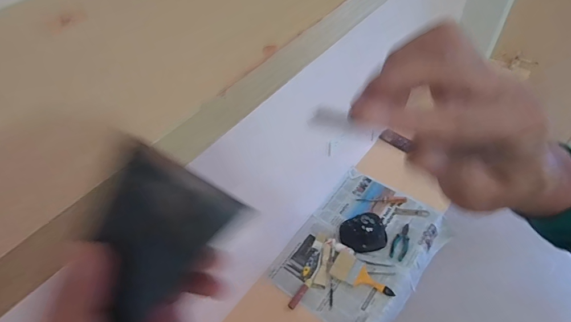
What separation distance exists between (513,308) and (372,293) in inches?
46.36

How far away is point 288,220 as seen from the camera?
4.487ft

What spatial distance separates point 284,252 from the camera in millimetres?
1343

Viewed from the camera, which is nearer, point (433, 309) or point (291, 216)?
point (291, 216)

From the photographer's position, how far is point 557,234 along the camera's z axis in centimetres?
27.1

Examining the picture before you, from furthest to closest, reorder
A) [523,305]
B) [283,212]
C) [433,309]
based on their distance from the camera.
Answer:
[433,309] > [523,305] > [283,212]

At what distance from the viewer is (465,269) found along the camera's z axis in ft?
6.438

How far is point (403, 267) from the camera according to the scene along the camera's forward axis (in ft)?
4.148

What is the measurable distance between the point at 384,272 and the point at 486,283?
1.033 metres

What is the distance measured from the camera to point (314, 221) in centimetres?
137.9

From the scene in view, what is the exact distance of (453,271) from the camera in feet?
6.526

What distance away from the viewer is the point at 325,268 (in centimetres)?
127.8

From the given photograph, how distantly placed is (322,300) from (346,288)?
0.095 m

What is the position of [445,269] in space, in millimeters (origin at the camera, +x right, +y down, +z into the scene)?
(908, 613, 1998)

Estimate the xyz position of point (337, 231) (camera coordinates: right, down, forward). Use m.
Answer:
(0.199, 0.271, 1.355)

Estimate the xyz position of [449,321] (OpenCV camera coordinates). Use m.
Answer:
(0.929, 0.910, 1.995)

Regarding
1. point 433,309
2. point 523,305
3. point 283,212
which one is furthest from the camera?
point 433,309

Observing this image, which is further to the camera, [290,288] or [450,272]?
[450,272]

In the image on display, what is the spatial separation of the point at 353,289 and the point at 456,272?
106.5cm

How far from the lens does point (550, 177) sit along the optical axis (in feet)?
0.736

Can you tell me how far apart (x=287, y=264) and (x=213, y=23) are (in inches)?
38.97

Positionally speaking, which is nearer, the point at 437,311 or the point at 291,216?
the point at 291,216

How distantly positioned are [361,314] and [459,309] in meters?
1.138
